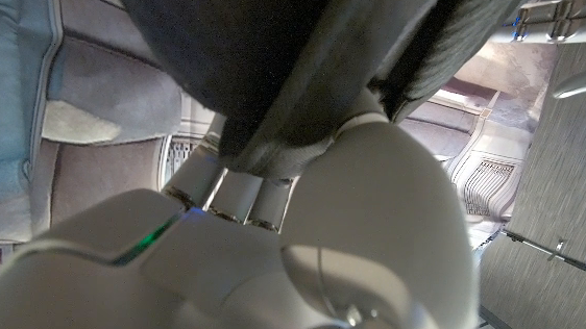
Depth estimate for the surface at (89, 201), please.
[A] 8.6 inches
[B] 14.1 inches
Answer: [B]
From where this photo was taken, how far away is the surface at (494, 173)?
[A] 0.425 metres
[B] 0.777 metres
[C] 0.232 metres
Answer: [B]
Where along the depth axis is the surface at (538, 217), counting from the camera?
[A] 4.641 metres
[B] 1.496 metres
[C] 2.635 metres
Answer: [B]
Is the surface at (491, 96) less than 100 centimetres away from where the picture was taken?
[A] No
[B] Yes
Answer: [B]
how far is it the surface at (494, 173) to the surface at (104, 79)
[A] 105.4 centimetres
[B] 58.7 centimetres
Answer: [A]
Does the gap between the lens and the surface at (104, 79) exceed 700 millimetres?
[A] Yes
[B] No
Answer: [B]
